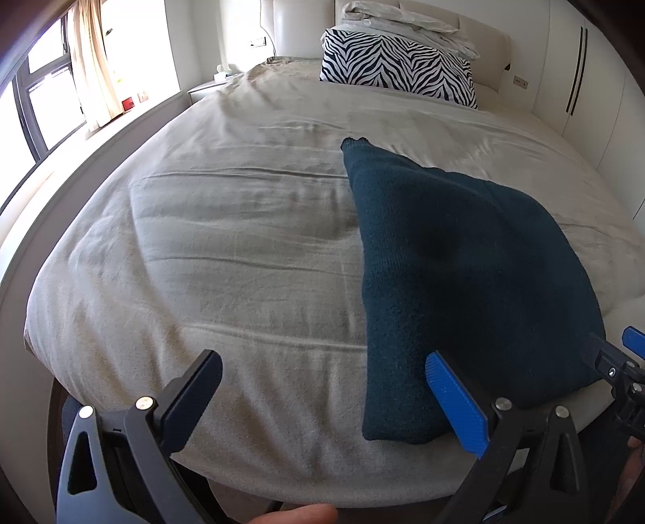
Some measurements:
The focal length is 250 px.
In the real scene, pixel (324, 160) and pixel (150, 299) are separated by 26.4 cm, point to point.
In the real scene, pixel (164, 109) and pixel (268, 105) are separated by 143.2 cm, point to point.
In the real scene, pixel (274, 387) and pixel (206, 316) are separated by 8.2 cm, point to point.
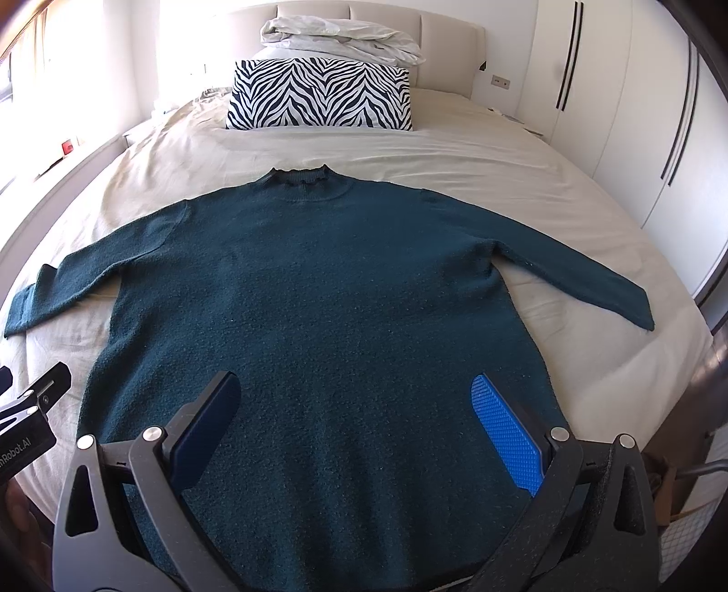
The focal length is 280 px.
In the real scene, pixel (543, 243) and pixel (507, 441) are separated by 51.1 cm, point to point.
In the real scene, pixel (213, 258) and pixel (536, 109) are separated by 240.6 cm, point to point.
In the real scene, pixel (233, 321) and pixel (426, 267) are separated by 27.6 cm, point to point.
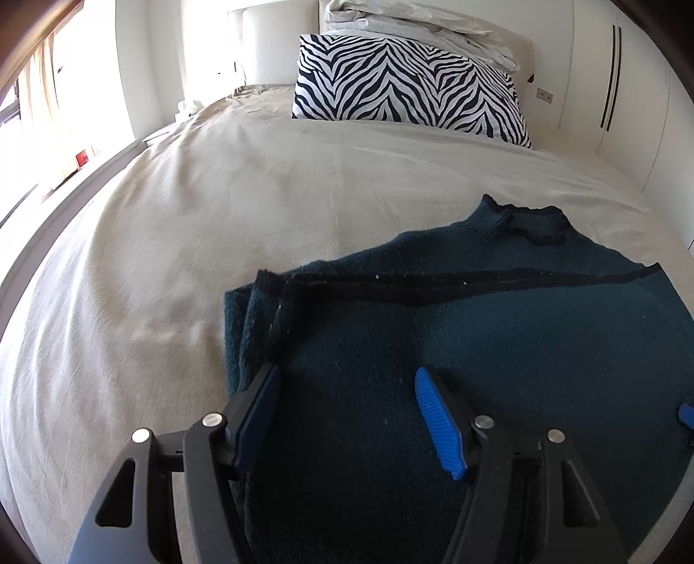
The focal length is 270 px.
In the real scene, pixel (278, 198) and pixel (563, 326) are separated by 26.4 cm, point to point.
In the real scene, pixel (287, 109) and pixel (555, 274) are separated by 74.8 cm, point to point.
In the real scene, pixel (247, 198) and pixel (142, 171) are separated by 36.3 cm, point to point.
